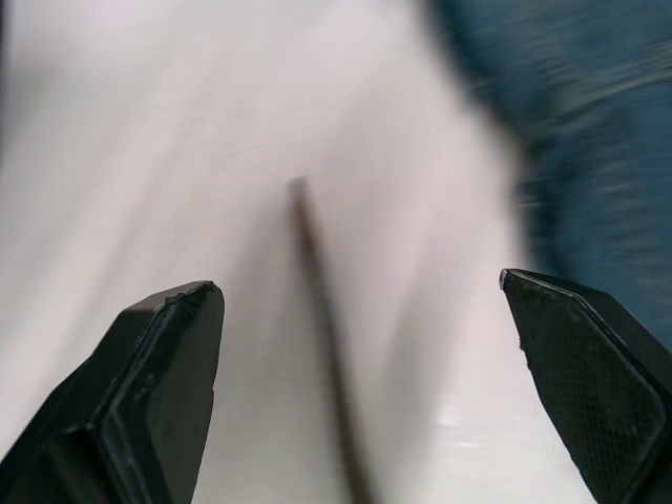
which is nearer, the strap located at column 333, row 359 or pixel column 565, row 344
Pixel column 565, row 344

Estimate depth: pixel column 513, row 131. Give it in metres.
~0.188 m

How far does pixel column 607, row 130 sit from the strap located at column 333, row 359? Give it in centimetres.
~15.0 cm

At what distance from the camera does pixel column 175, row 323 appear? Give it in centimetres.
~7.1 cm

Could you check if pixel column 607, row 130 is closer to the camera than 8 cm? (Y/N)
N

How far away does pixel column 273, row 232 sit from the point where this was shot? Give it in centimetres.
~18.7 cm

